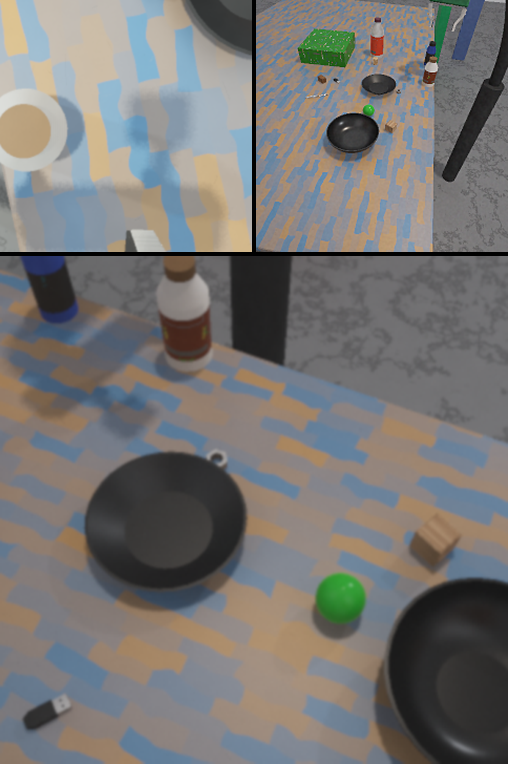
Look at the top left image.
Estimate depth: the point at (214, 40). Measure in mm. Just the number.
393
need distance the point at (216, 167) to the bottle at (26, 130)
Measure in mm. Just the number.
197
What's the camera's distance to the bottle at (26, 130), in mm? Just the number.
246
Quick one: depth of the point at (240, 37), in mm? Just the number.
379
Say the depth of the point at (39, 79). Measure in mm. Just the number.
368
